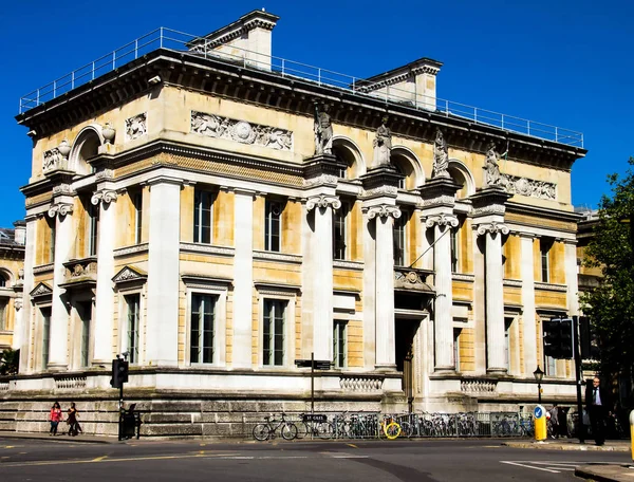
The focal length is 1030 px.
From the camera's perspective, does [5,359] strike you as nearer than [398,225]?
No

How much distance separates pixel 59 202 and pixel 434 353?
59.6 ft

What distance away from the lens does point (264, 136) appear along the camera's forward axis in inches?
1690

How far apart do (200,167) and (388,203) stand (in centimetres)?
896

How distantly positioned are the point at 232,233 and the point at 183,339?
16.1 feet

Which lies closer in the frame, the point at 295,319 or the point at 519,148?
the point at 295,319

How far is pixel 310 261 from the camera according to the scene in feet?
143

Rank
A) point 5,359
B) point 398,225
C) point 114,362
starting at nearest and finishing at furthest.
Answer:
point 114,362
point 398,225
point 5,359

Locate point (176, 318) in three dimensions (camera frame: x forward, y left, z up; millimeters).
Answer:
(39312, 5338, -2961)

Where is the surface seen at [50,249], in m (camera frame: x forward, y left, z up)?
(47.16, 12.20, -0.41)

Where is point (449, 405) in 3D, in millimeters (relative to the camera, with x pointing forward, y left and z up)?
(46156, -5936, -7355)

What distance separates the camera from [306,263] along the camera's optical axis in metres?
43.7

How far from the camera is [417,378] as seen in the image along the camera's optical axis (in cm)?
4744

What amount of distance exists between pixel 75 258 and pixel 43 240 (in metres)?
3.78

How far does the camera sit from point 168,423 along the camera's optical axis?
37969mm

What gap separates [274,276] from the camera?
42.6 m

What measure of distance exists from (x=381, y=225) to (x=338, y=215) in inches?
82.7

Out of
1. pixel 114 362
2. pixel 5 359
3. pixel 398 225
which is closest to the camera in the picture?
pixel 114 362

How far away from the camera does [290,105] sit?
144 ft

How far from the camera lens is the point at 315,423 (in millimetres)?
38969

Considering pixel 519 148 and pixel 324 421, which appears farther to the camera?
pixel 519 148

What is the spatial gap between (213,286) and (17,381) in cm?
1269

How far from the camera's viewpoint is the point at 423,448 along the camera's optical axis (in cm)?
3066
